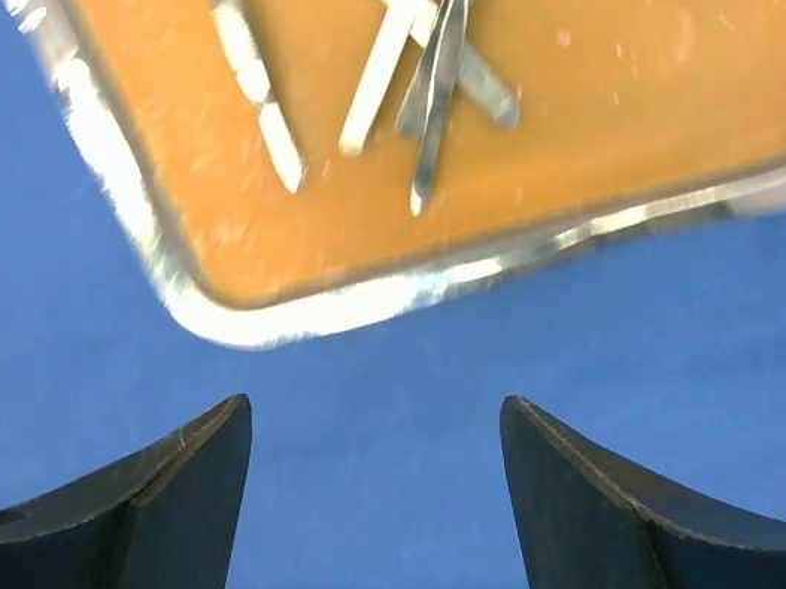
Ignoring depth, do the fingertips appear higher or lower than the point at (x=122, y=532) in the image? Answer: Higher
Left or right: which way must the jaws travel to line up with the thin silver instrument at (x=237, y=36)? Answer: Left
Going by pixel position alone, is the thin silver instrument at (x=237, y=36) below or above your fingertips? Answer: Above
